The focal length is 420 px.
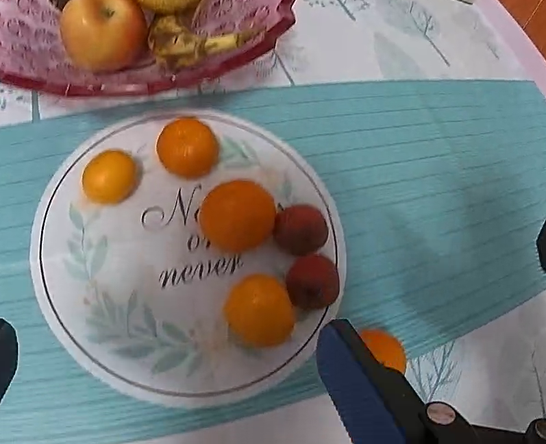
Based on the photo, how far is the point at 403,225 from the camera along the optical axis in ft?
1.015

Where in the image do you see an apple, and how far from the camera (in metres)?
(102,27), 0.256 metres

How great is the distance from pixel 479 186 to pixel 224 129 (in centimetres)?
23.4

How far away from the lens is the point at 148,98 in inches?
11.82

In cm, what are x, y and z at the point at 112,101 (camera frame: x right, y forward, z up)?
(-11.8, 29.2, 9.2)

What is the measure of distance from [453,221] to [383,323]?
0.369 ft

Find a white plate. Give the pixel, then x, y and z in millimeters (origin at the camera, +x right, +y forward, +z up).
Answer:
[123, 364], at (-81, 218, -82)

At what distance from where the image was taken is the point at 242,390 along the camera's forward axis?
0.230 metres

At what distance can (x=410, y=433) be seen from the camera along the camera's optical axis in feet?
0.245

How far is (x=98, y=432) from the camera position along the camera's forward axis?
0.648 feet

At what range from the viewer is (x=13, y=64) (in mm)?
238

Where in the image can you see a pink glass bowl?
(0, 14)

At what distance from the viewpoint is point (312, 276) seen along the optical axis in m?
0.242

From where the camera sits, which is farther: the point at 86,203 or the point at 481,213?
the point at 481,213

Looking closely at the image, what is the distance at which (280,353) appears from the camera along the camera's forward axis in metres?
0.245

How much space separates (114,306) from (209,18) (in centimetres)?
25.4

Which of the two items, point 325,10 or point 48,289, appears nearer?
point 48,289

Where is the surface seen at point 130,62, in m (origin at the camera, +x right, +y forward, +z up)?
(-0.102, 0.287, 0.121)

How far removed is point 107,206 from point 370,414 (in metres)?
0.218

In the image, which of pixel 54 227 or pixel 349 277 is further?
pixel 349 277
